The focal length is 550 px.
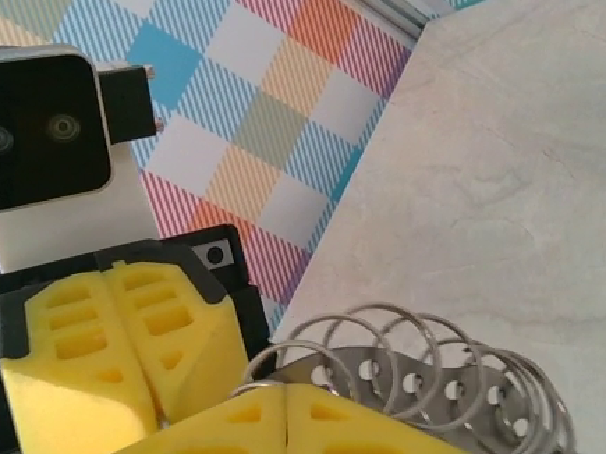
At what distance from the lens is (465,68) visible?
632mm

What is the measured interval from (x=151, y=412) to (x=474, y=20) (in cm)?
67.8

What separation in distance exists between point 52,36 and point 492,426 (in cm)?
70.5

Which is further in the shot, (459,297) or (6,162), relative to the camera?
(459,297)

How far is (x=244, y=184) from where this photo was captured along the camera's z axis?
774mm

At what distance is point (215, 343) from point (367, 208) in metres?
0.58

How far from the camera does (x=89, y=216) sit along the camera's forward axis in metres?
0.17

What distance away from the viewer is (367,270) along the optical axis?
62.0 centimetres

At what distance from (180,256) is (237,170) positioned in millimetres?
626

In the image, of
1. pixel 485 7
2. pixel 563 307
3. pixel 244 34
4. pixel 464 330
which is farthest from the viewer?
pixel 244 34

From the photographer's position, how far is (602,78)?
0.45 meters

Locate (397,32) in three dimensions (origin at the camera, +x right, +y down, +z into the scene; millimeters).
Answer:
(143, -295, 825)

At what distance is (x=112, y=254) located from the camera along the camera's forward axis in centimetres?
15.6

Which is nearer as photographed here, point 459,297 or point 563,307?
point 563,307

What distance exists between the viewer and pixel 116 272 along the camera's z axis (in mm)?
143

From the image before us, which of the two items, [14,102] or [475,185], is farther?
[475,185]

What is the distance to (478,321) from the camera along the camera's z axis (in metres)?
0.45

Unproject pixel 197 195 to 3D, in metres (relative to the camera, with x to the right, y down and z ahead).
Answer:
(-0.147, -0.044, 0.751)

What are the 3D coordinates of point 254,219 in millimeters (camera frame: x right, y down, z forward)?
(-71, -11, 786)

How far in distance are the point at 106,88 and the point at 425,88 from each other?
23.36 inches

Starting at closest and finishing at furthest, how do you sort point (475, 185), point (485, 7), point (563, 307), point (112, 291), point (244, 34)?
point (112, 291)
point (563, 307)
point (475, 185)
point (485, 7)
point (244, 34)

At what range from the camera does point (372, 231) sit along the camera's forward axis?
646 millimetres

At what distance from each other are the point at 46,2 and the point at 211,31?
0.21 meters
